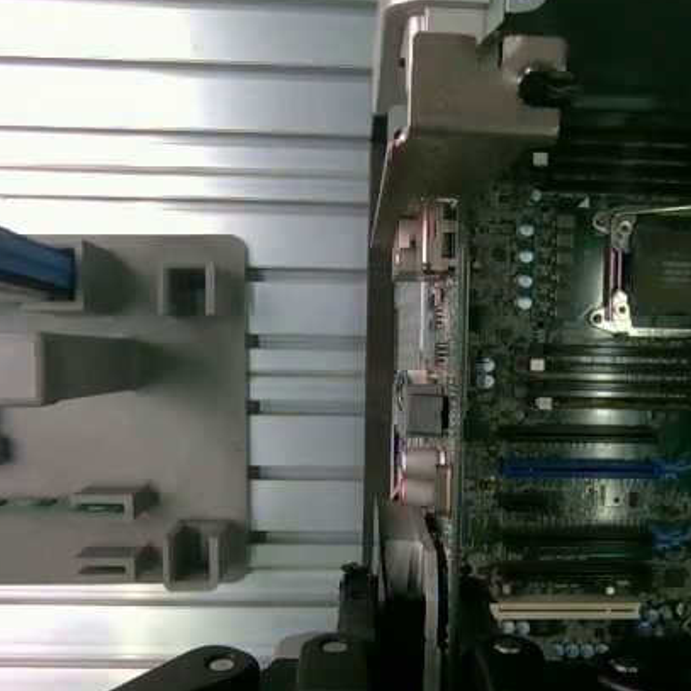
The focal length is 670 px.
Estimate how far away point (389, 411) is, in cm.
38.7
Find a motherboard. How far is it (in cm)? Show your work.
Pixel: (673, 306)
Edges: (661, 634), (681, 122)
Size in pixels = sqrt((681 - 661)^2 + (634 - 122)^2) = 512 px
Physical size: about 29.9 cm
Distance from the camera = focal length * physical size / size in pixels = 670 * 29.9 / 512 = 39.1 cm
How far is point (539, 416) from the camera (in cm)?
38.9
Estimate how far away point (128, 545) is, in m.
0.398
